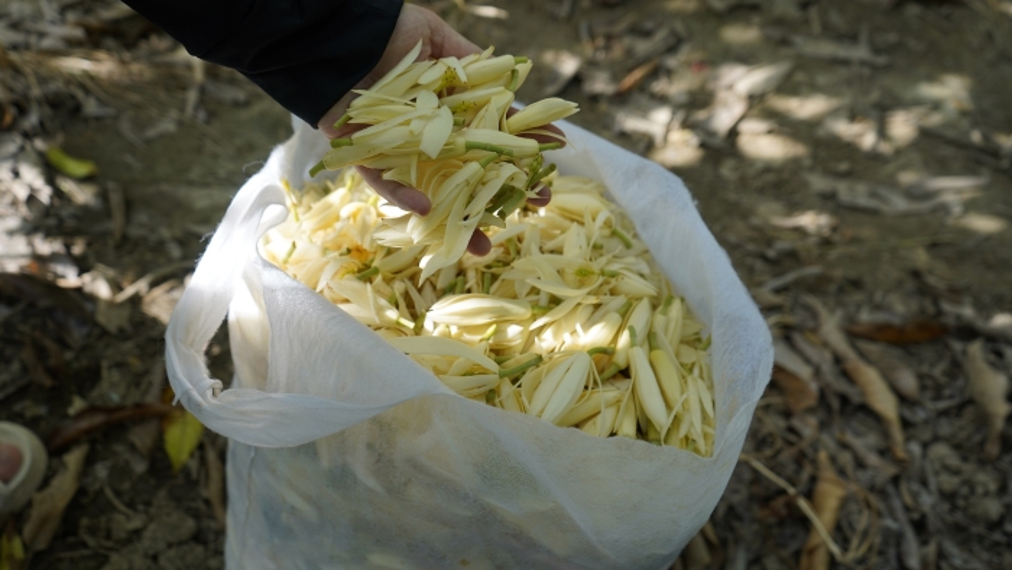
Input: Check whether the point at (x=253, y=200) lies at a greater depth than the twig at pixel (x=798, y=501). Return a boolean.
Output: False
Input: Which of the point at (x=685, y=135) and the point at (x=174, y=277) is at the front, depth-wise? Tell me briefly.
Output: I'd say the point at (x=174, y=277).
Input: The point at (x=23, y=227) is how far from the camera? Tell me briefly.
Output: Around 115.6 cm.
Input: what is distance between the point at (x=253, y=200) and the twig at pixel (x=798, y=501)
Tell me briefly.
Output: Just about 59.1 cm.
